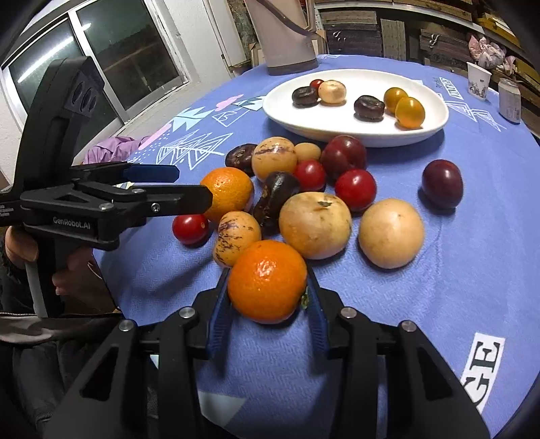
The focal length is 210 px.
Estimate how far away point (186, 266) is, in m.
0.160
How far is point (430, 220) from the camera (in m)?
0.124
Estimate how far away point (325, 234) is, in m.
0.111
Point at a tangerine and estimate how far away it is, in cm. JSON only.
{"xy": [269, 275], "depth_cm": 9.4}
